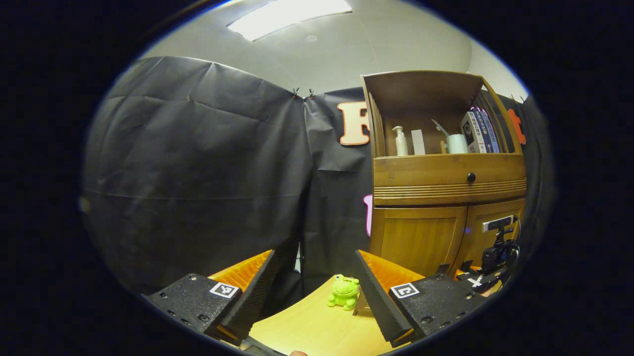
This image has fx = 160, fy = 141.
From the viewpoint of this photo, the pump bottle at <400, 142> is 60.2cm away.
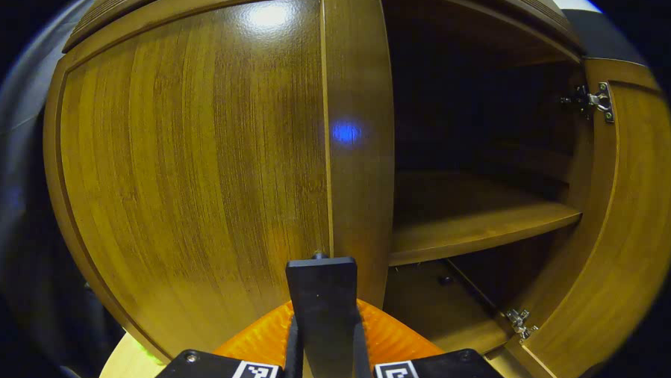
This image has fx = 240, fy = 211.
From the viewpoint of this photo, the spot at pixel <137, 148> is 11.5cm away.
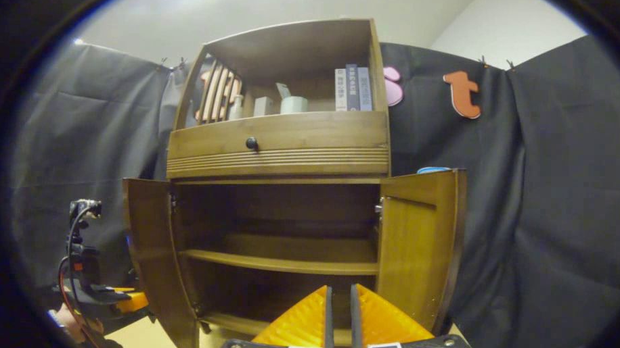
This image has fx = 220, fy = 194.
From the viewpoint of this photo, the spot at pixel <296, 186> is 73.1cm away.
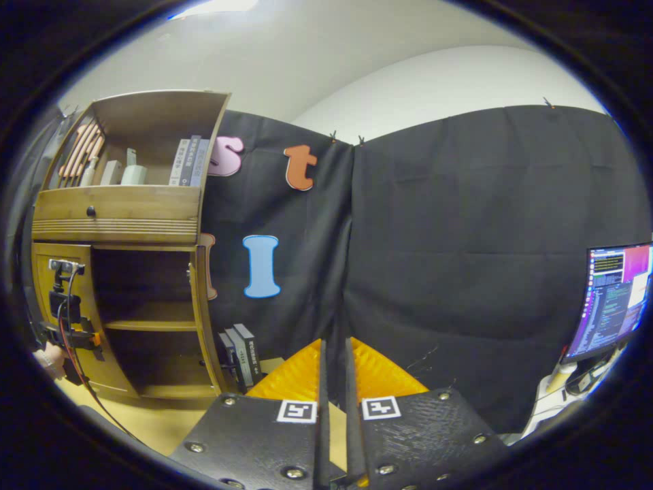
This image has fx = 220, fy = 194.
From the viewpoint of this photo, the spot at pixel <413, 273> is 73.9cm away.
